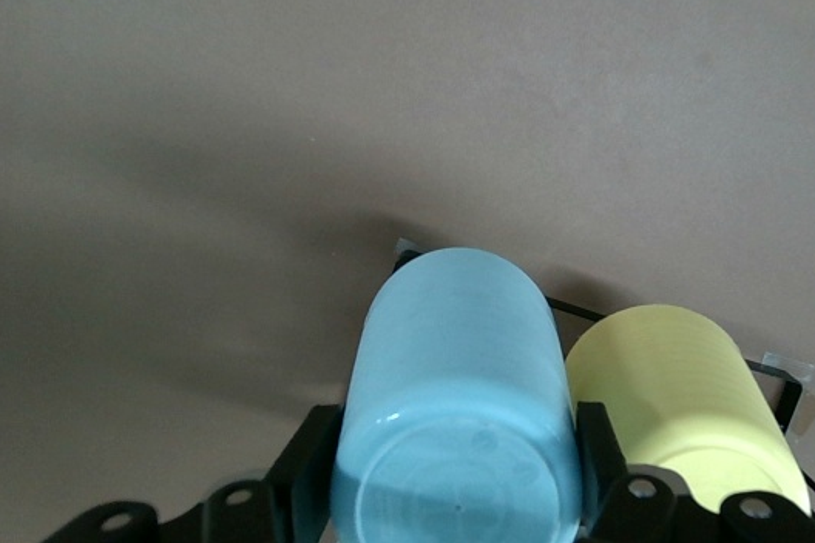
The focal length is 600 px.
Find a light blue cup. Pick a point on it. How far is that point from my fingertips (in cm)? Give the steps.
Where the fingertips would meet: at (459, 430), depth ≈ 16.4 cm
Light blue cup: at (456, 466), depth ≈ 13.1 cm
Ahead = object depth − fingertip depth = 13.1 − 16.4 = -3.3 cm
Right of the fingertips ≈ 0.1 cm
Down from the fingertips ≈ -0.5 cm
Total distance = √(ahead² + right² + down²) = √((-3.3)² + 0.1² + (-0.5)²) = 3.3 cm
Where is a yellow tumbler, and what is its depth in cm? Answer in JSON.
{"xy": [675, 386], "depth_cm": 17.5}
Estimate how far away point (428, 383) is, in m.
0.135
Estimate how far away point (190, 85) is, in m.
0.289
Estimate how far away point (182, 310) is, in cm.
30.4
